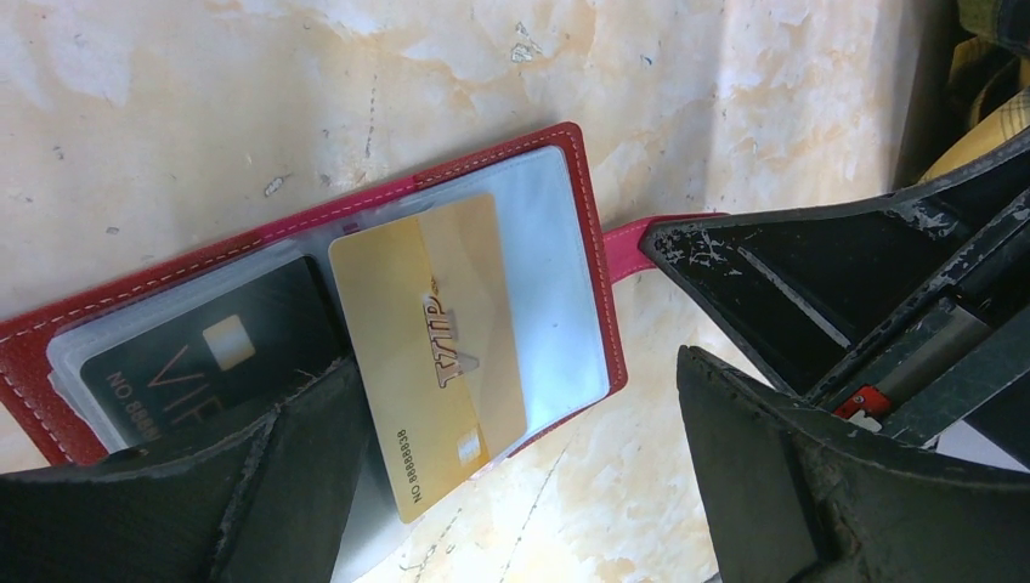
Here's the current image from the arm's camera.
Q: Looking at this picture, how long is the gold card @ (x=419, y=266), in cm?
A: 7.7
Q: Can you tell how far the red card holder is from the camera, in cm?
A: 11.3
